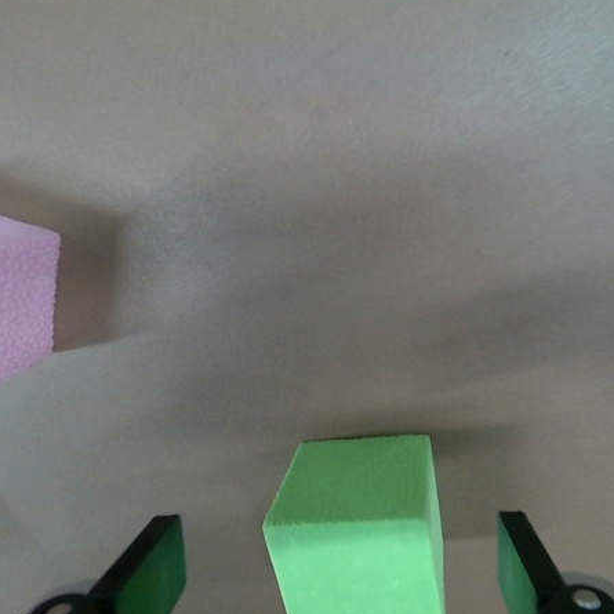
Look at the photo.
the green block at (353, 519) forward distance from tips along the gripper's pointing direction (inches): 1
